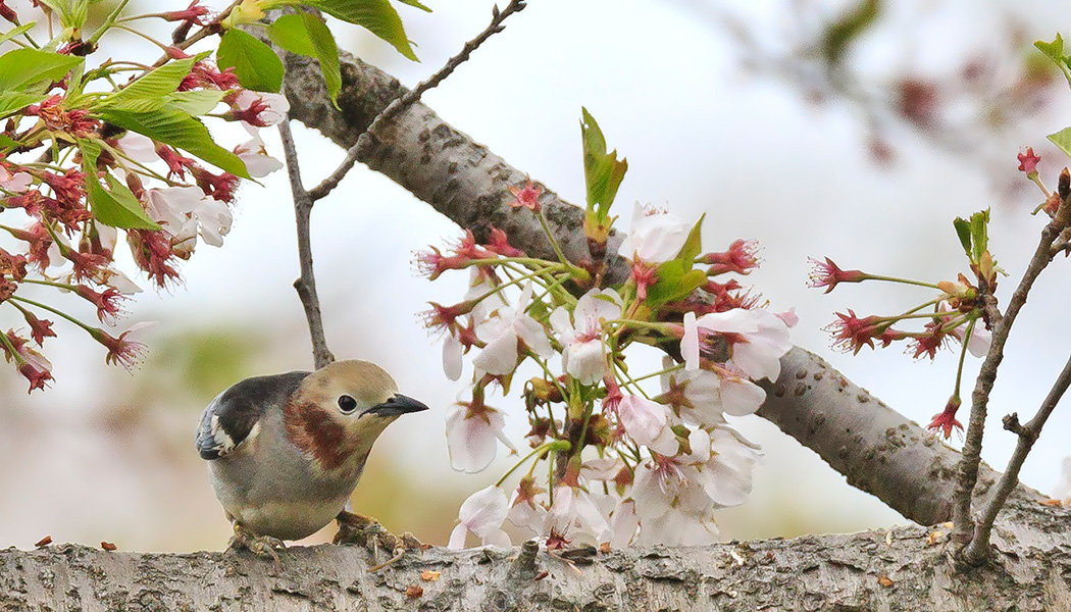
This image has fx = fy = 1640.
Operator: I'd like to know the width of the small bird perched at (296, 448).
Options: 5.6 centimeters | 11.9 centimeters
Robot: 5.6 centimeters
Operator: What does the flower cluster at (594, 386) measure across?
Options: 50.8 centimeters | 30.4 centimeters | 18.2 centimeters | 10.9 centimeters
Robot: 10.9 centimeters
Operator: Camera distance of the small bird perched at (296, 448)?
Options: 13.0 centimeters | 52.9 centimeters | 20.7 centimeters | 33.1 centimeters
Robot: 52.9 centimeters
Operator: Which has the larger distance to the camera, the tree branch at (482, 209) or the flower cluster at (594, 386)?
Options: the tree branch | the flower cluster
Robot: the tree branch
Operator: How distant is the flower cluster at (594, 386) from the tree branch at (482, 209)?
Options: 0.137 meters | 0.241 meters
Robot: 0.137 meters
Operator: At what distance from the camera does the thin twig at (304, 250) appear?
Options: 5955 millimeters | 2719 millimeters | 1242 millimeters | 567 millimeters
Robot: 567 millimeters
